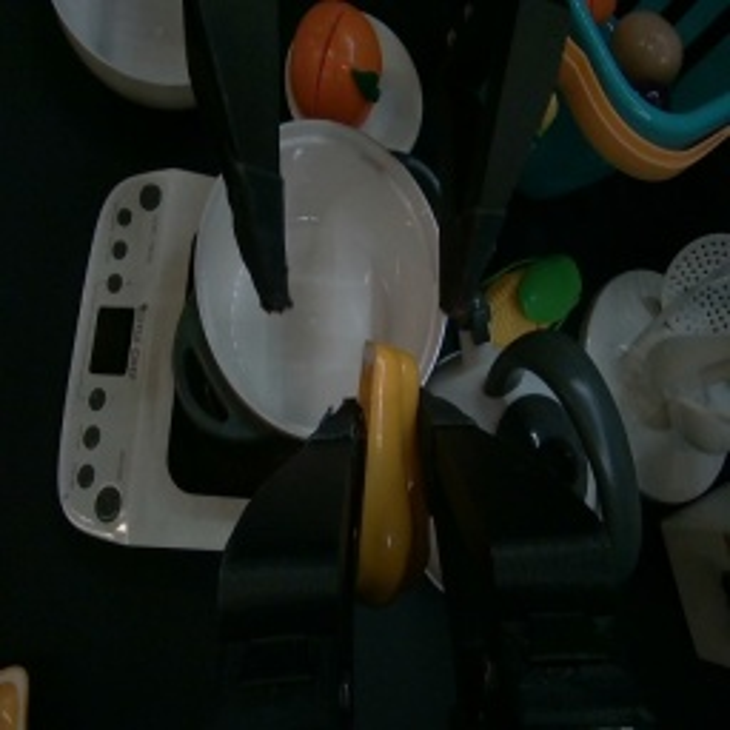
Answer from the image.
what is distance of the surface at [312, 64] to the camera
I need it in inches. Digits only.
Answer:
10.7
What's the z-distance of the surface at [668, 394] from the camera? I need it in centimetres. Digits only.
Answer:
29.3
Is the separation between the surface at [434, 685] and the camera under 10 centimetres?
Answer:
no
